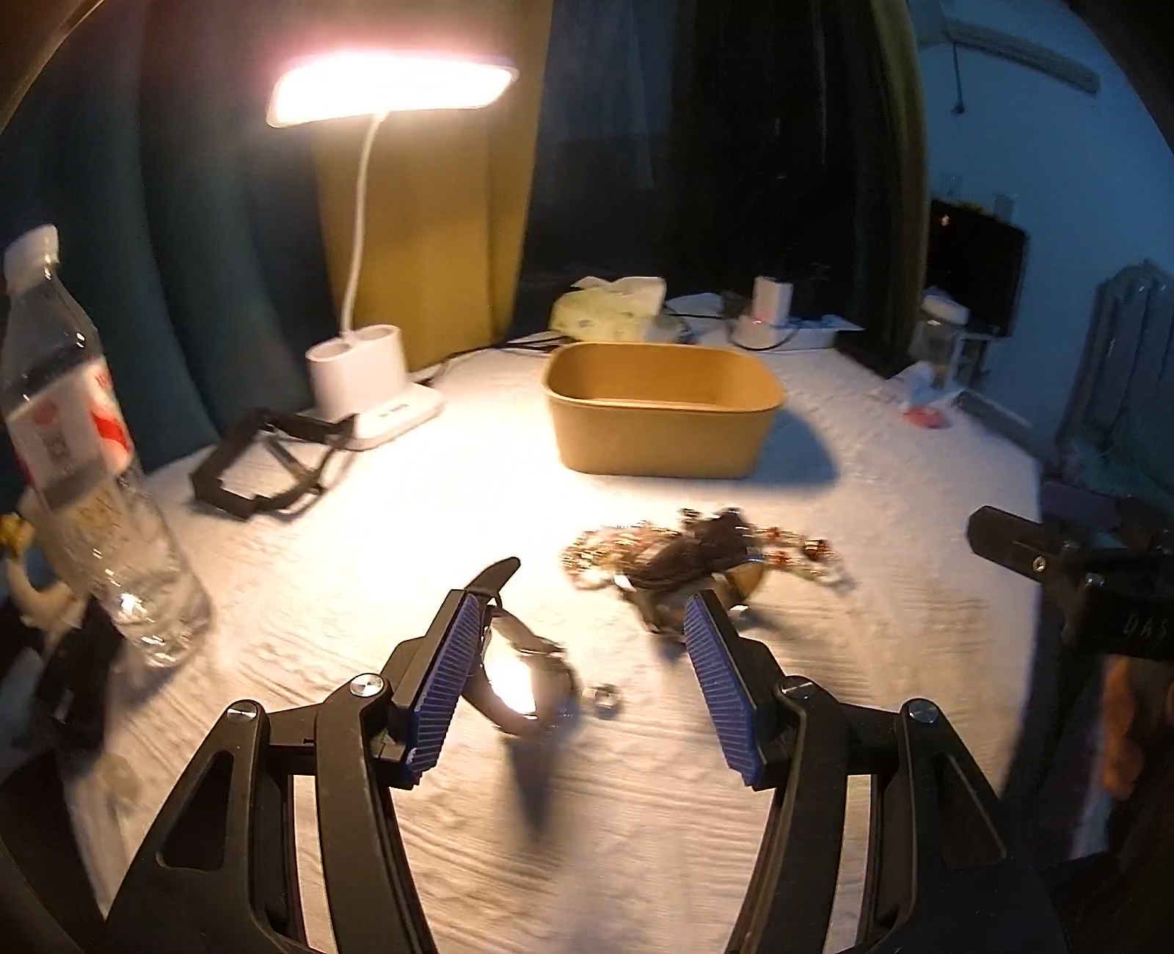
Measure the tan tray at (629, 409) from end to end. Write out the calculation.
True size ≈ 14.1 cm
Edges: (550, 405), (774, 414)
Size in the image = √((774 − 550)² + (414 − 405)²) = 224 px
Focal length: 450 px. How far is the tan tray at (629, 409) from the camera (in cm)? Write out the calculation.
Distance from the camera = focal length × true size ÷ size in the image = 450 × 14.1 ÷ 224 = 28.3 cm
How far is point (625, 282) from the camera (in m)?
0.46
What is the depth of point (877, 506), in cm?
26.7
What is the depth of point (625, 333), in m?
0.43
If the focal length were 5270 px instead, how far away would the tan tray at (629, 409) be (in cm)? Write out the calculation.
Distance from the camera = focal length × true size ÷ size in the image = 5270 × 14.1 ÷ 224 = 331.7 cm
